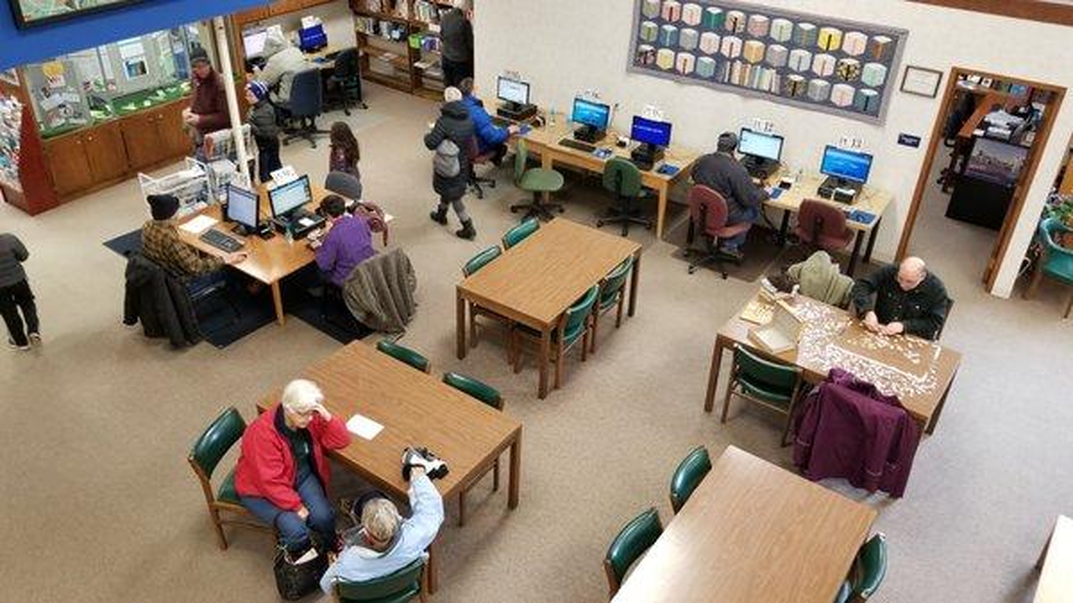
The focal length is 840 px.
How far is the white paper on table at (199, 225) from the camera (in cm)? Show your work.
Edges: (179, 227), (217, 220)
Real size ≈ 32.3 cm
Apparent size = √((217 − 179)² + (227 − 220)²) = 39 px
Distance = focal length × real size / apparent size = 840 × 32.3 / 39 = 695.7 cm
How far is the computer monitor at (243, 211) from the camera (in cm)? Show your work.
Edges: (244, 188), (244, 230)
Real size ≈ 34.3 cm
Apparent size = 230 − 188 = 42 px
Distance = focal length × real size / apparent size = 840 × 34.3 / 42 = 686.0 cm
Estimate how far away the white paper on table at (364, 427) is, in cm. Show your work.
Edges: (348, 419), (378, 435)
Real size ≈ 18.9 cm
Apparent size = √((378 − 348)² + (435 − 419)²) = 34 px
Distance = focal length × real size / apparent size = 840 × 18.9 / 34 = 466.9 cm
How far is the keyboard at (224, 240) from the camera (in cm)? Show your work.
Edges: (202, 233), (242, 250)
Real size ≈ 35.3 cm
Apparent size = √((242 − 202)² + (250 − 233)²) = 43 px
Distance = focal length × real size / apparent size = 840 × 35.3 / 43 = 689.6 cm
